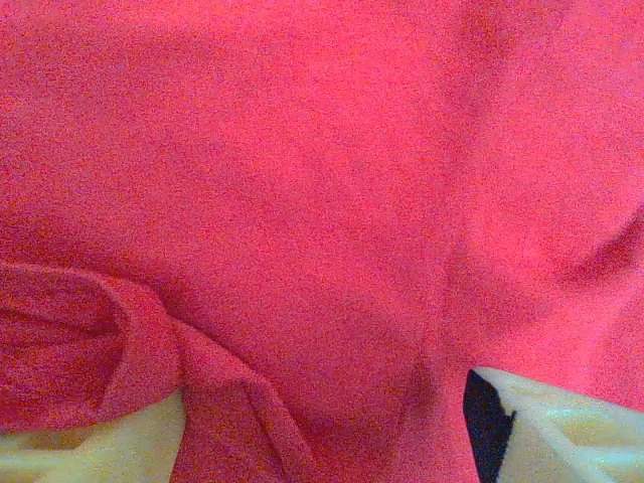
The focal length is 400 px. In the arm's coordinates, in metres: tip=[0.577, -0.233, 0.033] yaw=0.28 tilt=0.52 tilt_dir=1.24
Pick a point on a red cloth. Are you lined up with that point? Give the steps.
Red cloth: pixel (292, 211)
Going straight down, the gripper lands at: (315, 380)
Error right in the image: about -0.006 m
Error up in the image: about 0.042 m
Image right, in the arm's axes = (cos(yaw), sin(yaw)) = (cos(0.28), sin(0.28)) = (0.961, 0.276)
Image up, in the arm's axes = (-sin(yaw), cos(yaw)) = (-0.276, 0.961)
Move = error right * image right + error up * image up = -0.006 * (0.961, 0.276) + 0.042 * (-0.276, 0.961) = (-0.017, 0.039) m
New position = tip + move = (0.577, -0.233) + (-0.017, 0.039) = (0.560, -0.194) m
Distance to move = sqrt((-0.017)^2 + 0.039^2) = 0.043 m
Lined up (within 0.02 m)? 0.043 >= 0.02, so no
